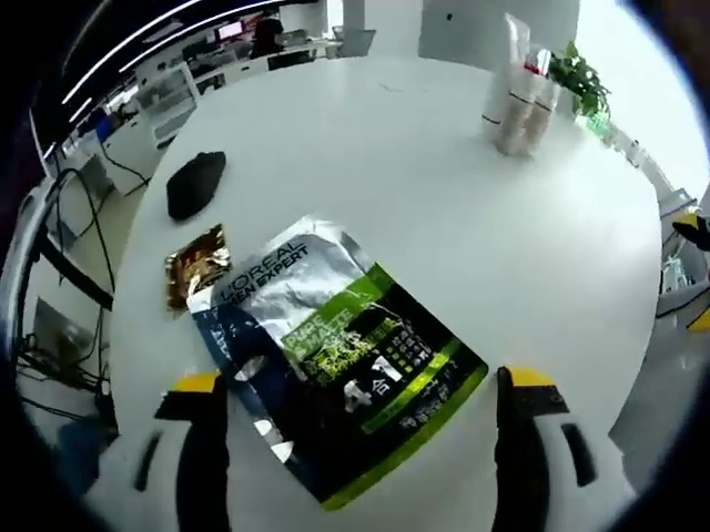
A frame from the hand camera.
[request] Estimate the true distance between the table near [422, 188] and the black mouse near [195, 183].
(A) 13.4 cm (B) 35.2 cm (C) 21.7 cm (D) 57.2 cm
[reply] (C)
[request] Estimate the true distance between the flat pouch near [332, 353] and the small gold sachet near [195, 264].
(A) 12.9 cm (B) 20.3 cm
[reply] (A)
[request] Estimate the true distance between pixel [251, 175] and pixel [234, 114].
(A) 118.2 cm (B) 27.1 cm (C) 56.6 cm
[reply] (B)
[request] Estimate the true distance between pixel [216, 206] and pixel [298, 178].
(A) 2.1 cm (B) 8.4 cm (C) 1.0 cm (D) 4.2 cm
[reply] (B)
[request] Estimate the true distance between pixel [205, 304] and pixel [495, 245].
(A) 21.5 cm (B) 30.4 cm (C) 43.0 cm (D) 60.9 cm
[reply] (A)
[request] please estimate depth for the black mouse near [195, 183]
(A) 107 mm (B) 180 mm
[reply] (B)
